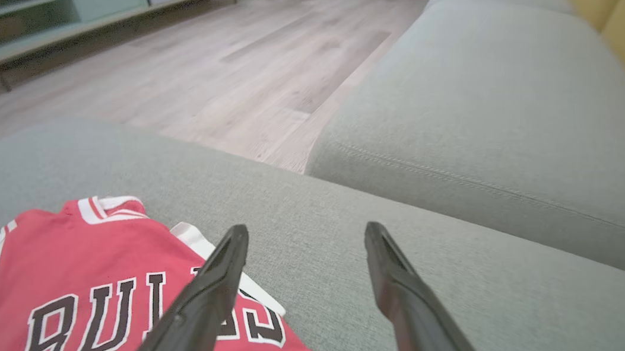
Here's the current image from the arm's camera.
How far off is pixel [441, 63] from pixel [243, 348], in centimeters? About 62.6 centimeters.
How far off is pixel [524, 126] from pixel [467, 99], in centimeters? About 9.5 centimeters.
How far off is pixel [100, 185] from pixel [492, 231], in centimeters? About 41.9 centimeters.
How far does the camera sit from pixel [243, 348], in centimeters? About 15.6 centimeters.
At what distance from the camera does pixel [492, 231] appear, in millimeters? About 297 millimeters.
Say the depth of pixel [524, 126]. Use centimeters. About 43.5 centimeters.
